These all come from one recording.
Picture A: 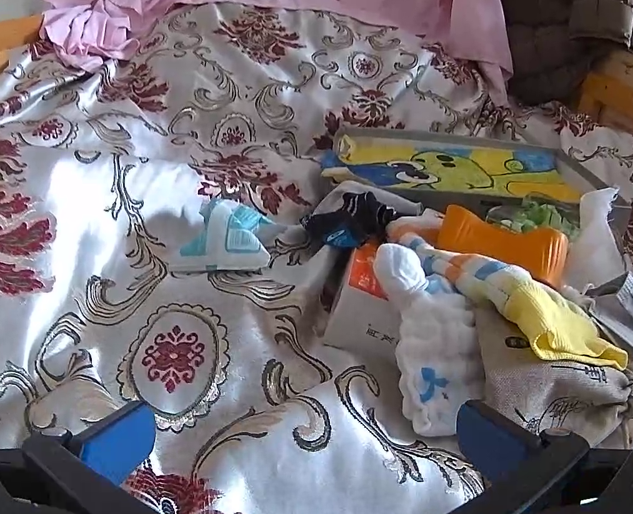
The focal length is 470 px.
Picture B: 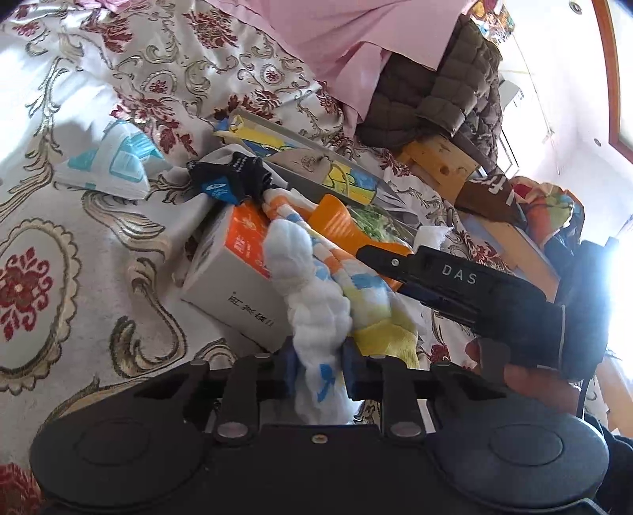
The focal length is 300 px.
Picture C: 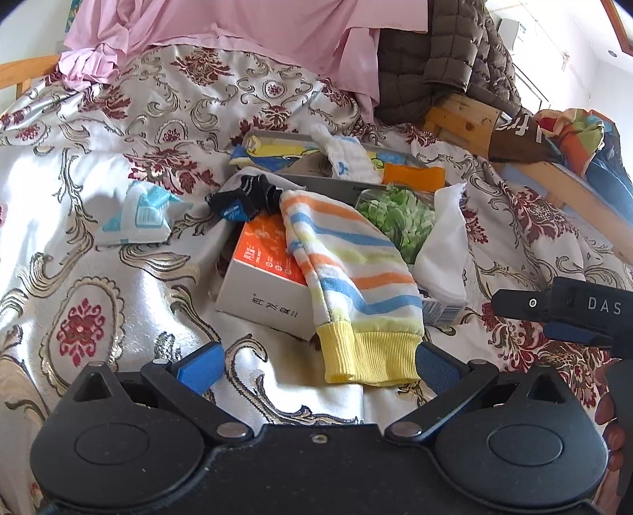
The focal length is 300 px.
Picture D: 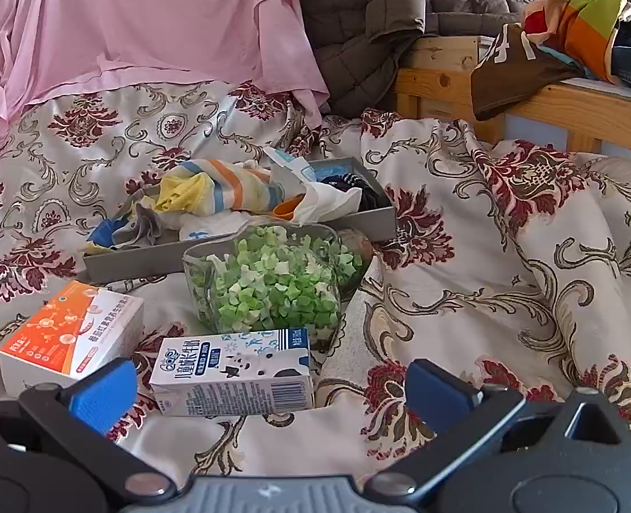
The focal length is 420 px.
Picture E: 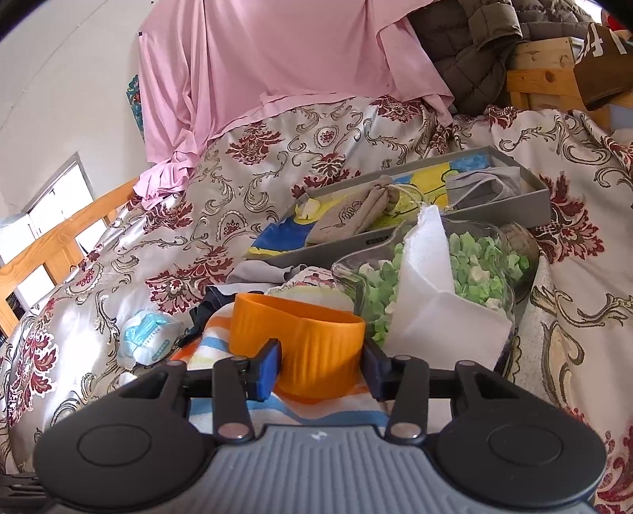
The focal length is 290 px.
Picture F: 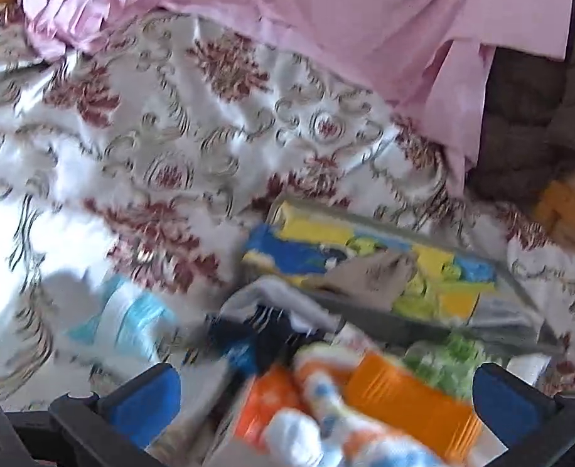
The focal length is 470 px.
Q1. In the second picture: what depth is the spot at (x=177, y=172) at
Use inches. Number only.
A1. 9.4

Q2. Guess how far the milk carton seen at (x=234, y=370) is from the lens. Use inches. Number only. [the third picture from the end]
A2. 10.9

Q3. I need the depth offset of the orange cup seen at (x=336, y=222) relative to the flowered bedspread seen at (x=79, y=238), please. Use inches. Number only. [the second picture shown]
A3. 4.7

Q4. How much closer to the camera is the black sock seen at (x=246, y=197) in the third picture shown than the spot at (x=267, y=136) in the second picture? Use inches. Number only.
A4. 10.3

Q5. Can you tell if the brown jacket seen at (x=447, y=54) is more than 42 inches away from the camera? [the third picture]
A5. No

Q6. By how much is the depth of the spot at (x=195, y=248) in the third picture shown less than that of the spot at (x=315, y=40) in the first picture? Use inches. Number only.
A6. 23.2

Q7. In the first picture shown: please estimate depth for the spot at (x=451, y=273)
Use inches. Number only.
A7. 11.1

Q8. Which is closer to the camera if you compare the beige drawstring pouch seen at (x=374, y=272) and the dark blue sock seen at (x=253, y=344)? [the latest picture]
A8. dark blue sock

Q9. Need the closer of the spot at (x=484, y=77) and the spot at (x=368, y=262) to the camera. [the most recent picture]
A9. spot at (x=368, y=262)

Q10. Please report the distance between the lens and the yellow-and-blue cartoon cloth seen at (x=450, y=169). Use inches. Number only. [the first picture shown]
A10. 25.0

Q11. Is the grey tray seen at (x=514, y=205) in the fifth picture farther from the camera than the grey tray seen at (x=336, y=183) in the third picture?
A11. No

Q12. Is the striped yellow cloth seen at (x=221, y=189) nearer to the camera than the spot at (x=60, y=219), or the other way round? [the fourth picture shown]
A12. striped yellow cloth seen at (x=221, y=189)

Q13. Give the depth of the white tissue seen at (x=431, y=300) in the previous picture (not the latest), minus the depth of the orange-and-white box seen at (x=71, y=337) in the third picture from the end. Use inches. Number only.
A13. -5.8

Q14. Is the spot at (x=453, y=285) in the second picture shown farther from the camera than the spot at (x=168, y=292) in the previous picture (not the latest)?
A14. No

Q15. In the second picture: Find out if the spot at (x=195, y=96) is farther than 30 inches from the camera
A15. No

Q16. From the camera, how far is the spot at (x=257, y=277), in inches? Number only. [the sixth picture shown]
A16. 17.7

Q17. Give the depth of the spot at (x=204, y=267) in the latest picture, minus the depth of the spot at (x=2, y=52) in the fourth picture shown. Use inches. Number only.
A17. -15.4

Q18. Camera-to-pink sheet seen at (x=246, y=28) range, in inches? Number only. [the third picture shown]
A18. 29.3

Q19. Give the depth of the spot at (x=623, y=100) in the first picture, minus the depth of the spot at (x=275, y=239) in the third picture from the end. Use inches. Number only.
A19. 12.8

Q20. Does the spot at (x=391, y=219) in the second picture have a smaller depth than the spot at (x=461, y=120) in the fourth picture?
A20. Yes

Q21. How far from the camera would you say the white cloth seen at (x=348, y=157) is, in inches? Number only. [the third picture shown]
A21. 15.5

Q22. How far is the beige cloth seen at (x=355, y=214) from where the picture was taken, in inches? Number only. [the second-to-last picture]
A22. 13.0

